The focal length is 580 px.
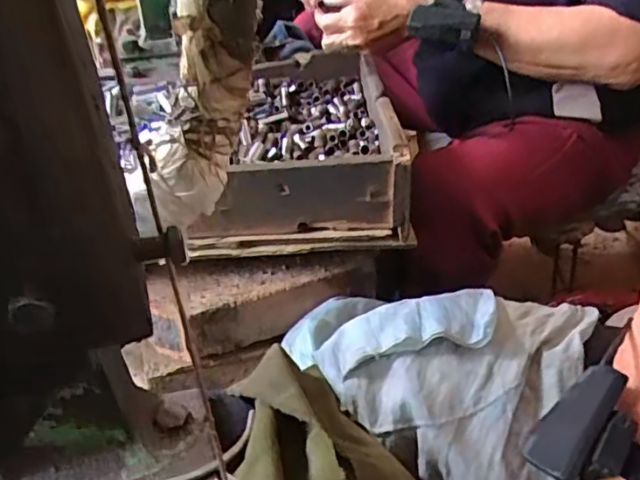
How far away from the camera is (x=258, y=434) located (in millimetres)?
350

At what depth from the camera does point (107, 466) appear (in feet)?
1.141

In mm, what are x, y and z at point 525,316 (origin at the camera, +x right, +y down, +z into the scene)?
(150, 56, 422)

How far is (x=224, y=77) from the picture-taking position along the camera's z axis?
0.310m

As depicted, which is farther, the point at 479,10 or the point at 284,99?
the point at 284,99

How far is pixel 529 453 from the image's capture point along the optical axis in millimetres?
331

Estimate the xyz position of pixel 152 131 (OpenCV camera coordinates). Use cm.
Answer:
(-15.3, -9.9, 53.6)

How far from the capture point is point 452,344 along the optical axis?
1.300 feet

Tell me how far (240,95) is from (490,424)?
0.248 m

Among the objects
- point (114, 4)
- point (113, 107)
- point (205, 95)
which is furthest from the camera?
point (114, 4)

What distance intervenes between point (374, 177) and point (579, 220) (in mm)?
495

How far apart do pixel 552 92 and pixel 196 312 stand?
521 millimetres

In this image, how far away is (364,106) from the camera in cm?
68.3

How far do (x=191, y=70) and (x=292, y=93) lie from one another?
426mm

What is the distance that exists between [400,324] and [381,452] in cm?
9.5

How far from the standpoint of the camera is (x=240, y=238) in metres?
0.517

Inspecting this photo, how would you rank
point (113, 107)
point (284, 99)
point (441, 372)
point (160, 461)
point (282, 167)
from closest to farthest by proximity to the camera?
point (160, 461) < point (441, 372) < point (282, 167) < point (113, 107) < point (284, 99)

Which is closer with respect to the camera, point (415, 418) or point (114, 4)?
point (415, 418)

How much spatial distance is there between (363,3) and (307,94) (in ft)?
0.426

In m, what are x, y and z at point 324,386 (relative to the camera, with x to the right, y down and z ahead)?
(0.004, 0.108, 0.429)

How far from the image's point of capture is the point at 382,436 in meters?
0.382

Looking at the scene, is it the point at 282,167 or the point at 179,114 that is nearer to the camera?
the point at 179,114

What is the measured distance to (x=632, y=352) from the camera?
0.358 metres
